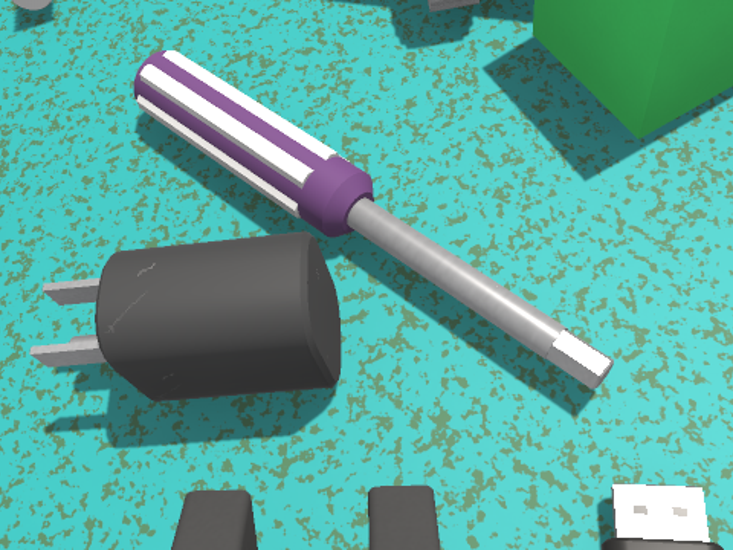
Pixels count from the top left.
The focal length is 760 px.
Q: In this picture, how far from the camera is the plug at pixel x=209, y=318? Answer in inches.
A: ~4.9 inches
Q: What distance separates the screwdriver at pixel x=336, y=197 from the camera? Answer in inches.
A: ~6.0 inches
Q: Give the depth of point x=60, y=220 relative to the camera. Answer in inches.
A: ~7.1 inches
Q: In terms of distance from the camera, does point x=661, y=266 exceed point x=72, y=121?
A: no
Q: How far away does point x=49, y=486 sit from the point where this was shot? Answer in inches.
A: ~5.8 inches
Q: Let me know the depth of point x=338, y=136. Answer in inches.
A: ~7.0 inches
Q: Distance between the plug at pixel x=209, y=318 and point x=60, y=220 please
Answer in inches.
A: ~3.0 inches
Q: Are the camera and point x=442, y=382 separated by more than 3.1 inches?
A: yes
